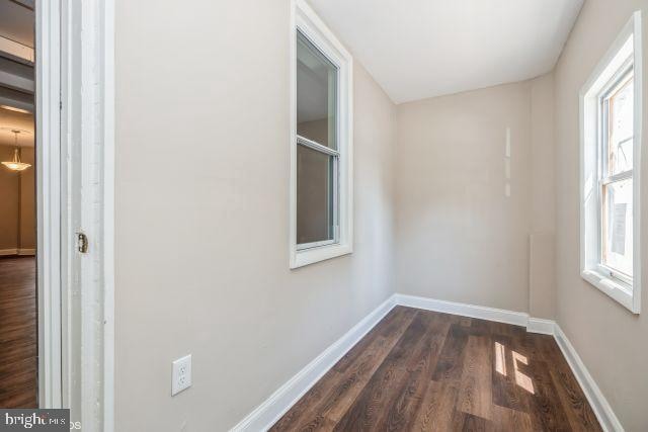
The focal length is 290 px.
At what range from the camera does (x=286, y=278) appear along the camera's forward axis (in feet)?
5.64

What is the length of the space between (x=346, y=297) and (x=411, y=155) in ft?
6.68

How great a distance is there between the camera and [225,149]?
132cm

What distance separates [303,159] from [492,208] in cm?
227

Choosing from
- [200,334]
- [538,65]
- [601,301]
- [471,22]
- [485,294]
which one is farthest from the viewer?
[485,294]

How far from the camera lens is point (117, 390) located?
37.8 inches

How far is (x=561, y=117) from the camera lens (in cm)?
248

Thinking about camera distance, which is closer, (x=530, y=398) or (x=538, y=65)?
(x=530, y=398)

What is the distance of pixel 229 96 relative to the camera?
1.34 meters

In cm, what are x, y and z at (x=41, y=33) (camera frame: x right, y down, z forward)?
(-93, -60, 94)

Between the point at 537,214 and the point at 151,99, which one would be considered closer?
the point at 151,99

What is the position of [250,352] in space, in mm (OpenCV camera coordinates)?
(-379, 706, 1479)

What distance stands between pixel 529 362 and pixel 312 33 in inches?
116

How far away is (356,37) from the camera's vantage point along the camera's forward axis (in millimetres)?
2297

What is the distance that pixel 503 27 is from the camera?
2.13 metres

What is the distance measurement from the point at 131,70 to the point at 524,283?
3575 millimetres

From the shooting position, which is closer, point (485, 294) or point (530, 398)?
point (530, 398)

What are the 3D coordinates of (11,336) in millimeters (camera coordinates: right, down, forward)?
(-2581, 996, 2367)

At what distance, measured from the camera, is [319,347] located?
6.78ft

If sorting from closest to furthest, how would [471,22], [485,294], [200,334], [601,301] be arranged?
[200,334], [601,301], [471,22], [485,294]

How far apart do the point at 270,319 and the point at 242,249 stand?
0.47 m

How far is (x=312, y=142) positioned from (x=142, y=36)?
4.02 ft

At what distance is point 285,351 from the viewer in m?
1.72
